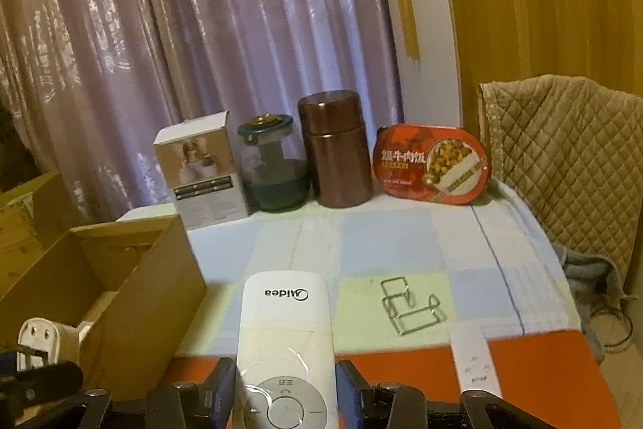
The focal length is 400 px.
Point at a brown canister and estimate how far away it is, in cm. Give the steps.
Position in the image: (336, 148)
Endpoints: (307, 154), (367, 144)
Apparent size = √((367 - 307)² + (154 - 144)²) = 61 px
True size ≈ 10.6 cm
Distance = focal length × true size / apparent size = 400 × 10.6 / 61 = 69.5 cm
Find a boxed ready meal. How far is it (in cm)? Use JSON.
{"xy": [432, 165], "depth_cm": 61.9}
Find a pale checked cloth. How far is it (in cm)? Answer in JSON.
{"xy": [392, 246], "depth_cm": 57.2}
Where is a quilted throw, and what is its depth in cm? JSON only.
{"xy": [566, 155], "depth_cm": 60.4}
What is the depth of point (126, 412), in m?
0.08
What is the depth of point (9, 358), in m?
0.20
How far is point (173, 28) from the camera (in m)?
1.26
